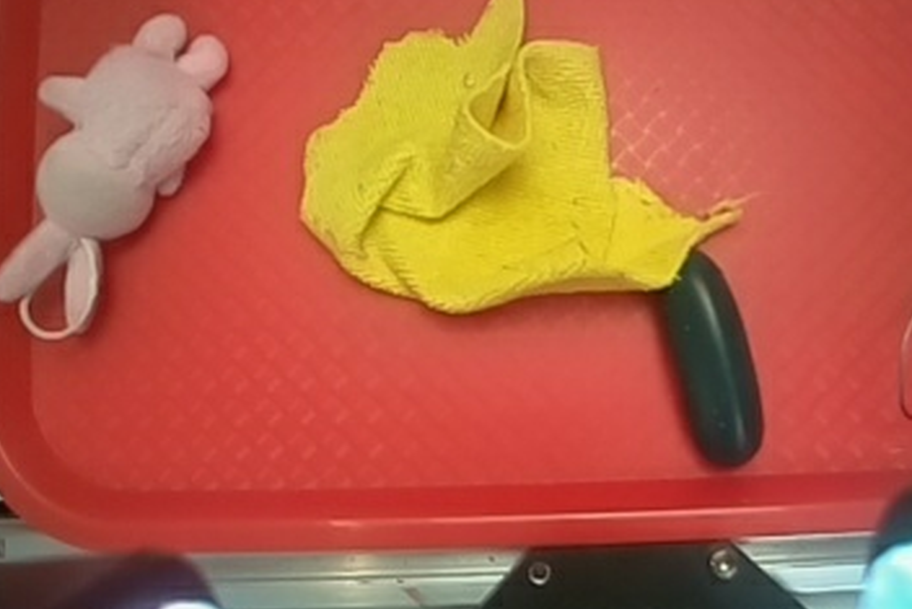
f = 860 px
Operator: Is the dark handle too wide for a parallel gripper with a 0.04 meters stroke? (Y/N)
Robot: N
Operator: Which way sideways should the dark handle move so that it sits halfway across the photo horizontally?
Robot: left
